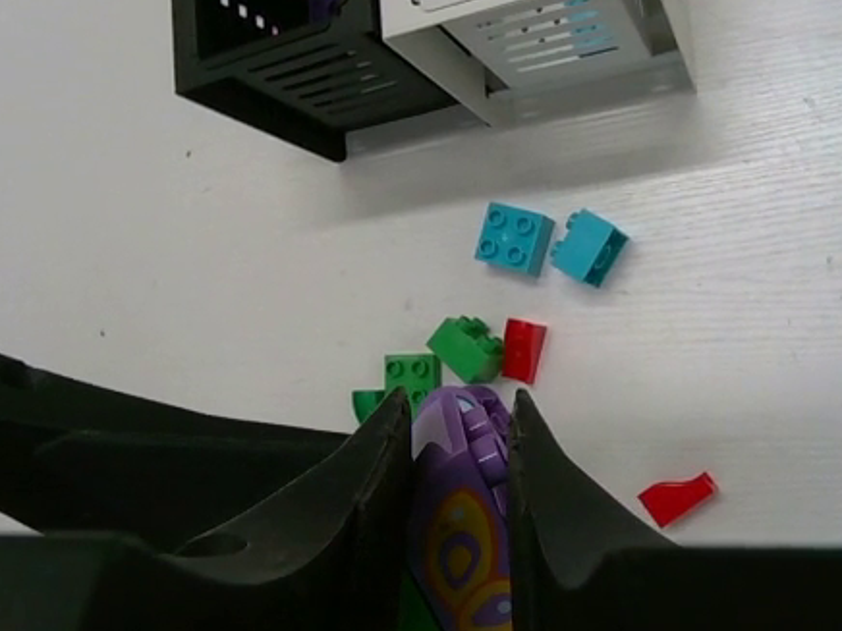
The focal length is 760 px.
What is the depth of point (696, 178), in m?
0.38
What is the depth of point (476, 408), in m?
0.15
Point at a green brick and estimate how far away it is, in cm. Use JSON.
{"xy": [462, 342], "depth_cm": 38.9}
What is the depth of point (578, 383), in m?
0.40
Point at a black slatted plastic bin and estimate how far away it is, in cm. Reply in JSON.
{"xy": [277, 45], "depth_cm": 32.0}
